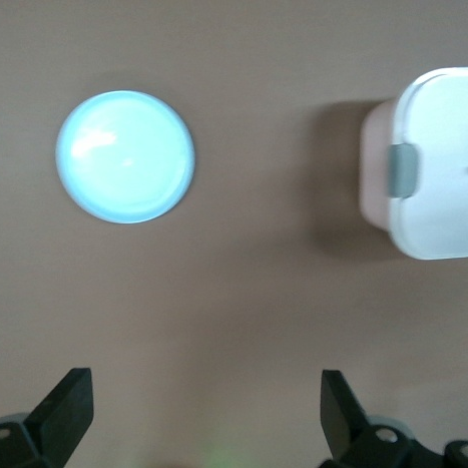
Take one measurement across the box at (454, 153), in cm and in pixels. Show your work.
Physical size ≈ 23.6 cm
Opposite edges: (454, 68), (454, 258)
Size in the image = 258 - 68 = 190 px
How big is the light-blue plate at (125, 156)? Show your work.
Physical size ≈ 19.6 cm
Opposite edges: (56, 164), (194, 150)
Size in the image = sqrt((194 - 56)^2 + (164 - 150)^2) = 139 px
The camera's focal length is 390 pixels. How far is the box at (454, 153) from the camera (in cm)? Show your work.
Distance from the camera = focal length * physical size / size in the image = 390 * 23.6 / 190 = 48.4 cm
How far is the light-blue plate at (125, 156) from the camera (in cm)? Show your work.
Distance from the camera = focal length * physical size / size in the image = 390 * 19.6 / 139 = 55.0 cm
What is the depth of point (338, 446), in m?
0.128
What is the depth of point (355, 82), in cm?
59.8
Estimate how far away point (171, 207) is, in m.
0.598
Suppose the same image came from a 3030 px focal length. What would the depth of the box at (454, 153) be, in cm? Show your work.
Distance from the camera = focal length * physical size / size in the image = 3030 * 23.6 / 190 = 376.4 cm
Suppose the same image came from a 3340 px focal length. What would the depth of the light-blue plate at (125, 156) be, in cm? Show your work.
Distance from the camera = focal length * physical size / size in the image = 3340 * 19.6 / 139 = 471.0 cm
